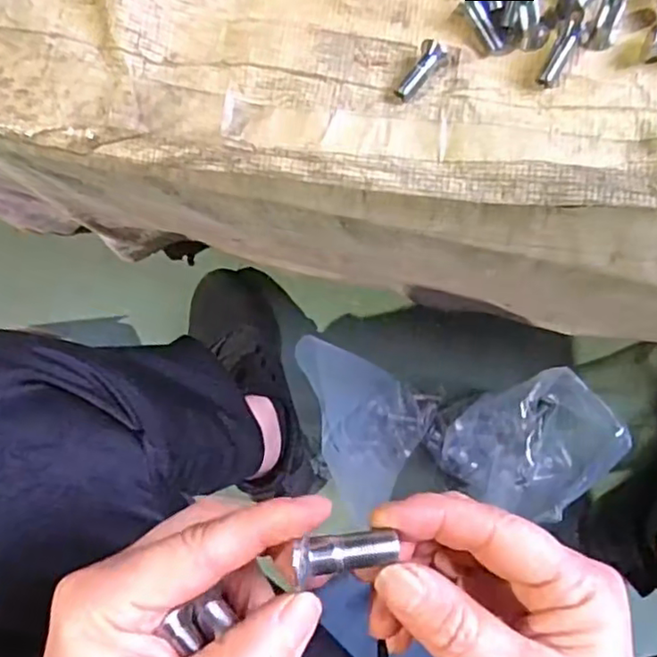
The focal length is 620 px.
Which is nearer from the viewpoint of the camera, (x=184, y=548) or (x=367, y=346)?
(x=184, y=548)

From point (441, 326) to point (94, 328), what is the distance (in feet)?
1.268

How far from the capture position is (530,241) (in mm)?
379

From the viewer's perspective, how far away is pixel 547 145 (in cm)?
34.9

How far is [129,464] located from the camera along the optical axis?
1.002 ft

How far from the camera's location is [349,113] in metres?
0.360

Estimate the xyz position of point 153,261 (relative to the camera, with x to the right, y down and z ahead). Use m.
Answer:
(-0.196, -0.075, 0.696)

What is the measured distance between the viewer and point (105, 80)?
1.200 ft

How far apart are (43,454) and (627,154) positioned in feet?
1.103

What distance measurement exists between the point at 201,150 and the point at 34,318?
426mm

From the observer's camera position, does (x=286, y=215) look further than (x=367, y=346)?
No

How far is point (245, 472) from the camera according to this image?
0.503 m

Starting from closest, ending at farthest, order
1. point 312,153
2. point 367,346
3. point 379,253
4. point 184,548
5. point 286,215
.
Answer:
point 184,548 → point 312,153 → point 286,215 → point 379,253 → point 367,346

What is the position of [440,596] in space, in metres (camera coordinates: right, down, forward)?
(0.035, 0.083, 0.193)

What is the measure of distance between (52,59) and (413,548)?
0.344 meters

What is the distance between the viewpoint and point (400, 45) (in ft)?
1.232

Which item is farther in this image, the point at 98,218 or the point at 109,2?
the point at 98,218

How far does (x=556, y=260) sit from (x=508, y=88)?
0.108m

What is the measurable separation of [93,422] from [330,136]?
0.203 meters

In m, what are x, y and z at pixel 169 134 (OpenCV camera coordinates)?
(-0.094, -0.114, 0.365)

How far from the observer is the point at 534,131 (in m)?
0.351

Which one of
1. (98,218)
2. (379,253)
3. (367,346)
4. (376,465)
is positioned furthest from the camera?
(367,346)

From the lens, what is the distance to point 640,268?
37.8 cm
